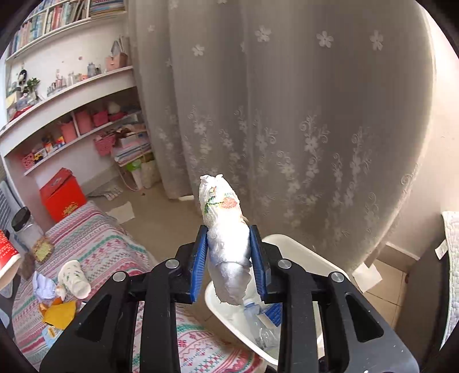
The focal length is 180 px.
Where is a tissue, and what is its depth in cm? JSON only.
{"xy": [228, 253], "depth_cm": 9.5}
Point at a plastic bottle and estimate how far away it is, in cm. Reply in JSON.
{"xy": [260, 328], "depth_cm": 36.5}
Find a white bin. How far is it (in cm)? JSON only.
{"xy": [230, 315], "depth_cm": 38.2}
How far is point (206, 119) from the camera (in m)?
0.512
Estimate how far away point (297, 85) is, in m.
0.291
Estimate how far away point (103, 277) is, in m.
0.287
